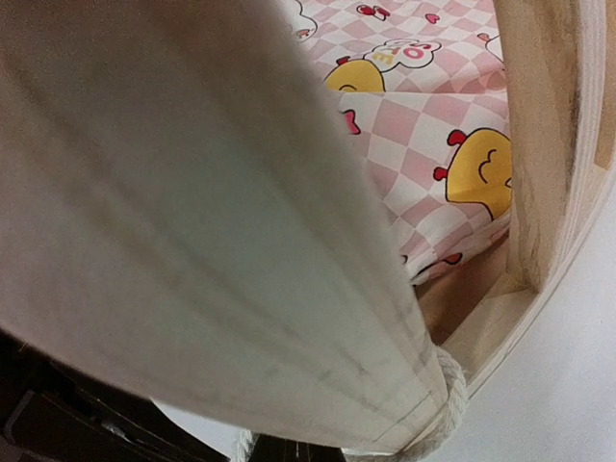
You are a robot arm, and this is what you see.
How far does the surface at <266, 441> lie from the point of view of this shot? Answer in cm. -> 6.5 cm
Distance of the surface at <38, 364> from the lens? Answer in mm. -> 77 mm
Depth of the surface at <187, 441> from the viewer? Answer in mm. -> 86 mm
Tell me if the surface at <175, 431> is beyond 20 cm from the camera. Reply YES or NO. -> NO
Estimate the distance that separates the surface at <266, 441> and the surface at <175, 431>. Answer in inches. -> 1.6 in
